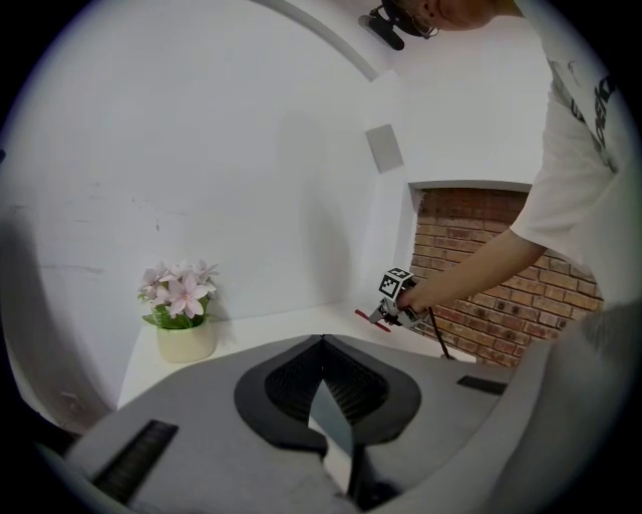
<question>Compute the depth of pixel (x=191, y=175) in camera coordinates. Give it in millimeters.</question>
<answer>285 mm</answer>
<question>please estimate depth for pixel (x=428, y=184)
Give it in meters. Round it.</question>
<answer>0.66 m</answer>
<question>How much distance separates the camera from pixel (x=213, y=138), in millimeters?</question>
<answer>292 mm</answer>
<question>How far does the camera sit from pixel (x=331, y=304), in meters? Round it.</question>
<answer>0.67 m</answer>
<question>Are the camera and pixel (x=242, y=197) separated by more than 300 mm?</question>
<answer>yes</answer>
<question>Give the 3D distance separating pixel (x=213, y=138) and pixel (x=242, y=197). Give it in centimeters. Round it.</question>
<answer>19 cm</answer>
